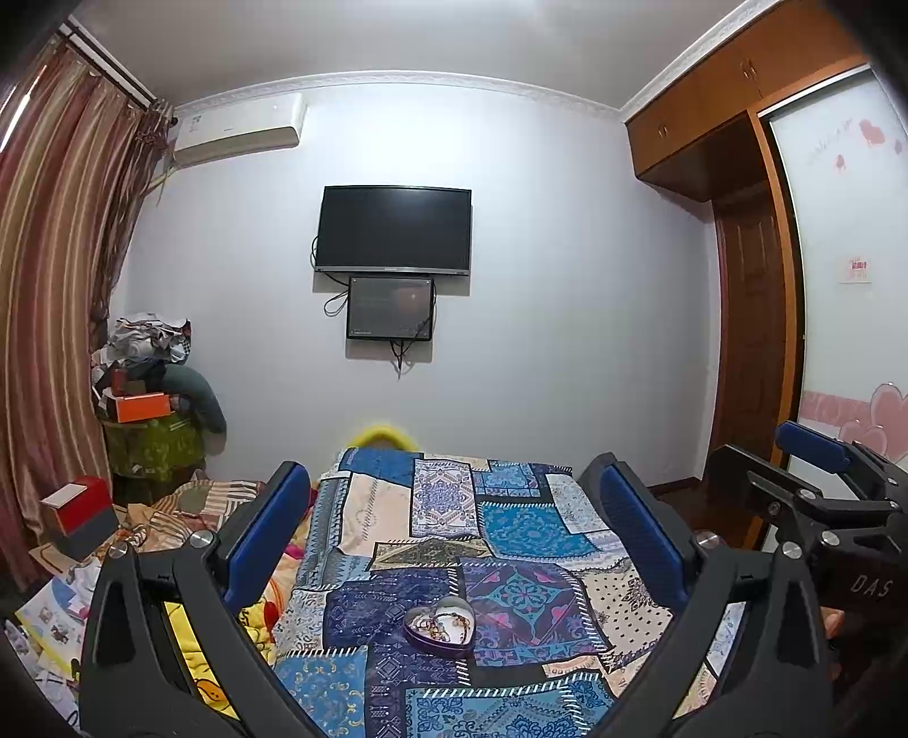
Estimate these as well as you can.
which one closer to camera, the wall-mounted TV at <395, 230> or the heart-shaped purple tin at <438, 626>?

heart-shaped purple tin

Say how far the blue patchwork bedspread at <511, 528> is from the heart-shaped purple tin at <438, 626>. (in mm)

460

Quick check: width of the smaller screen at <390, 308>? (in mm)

402

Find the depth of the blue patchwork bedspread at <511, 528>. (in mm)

797

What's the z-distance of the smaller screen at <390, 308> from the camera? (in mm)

1548

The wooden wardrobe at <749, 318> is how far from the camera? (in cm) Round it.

154

